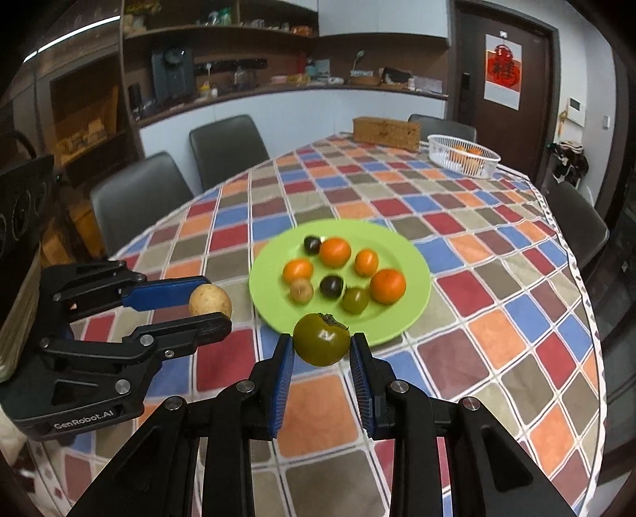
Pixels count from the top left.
* **the glossy olive-green fruit at (322, 344) distance from lens:** 10.8 cm
* **the surface at (245, 413)-the surface at (467, 349) closer to camera:** The surface at (245, 413)
* **farther target (the surface at (426, 87), the surface at (325, 400)):** The surface at (426, 87)
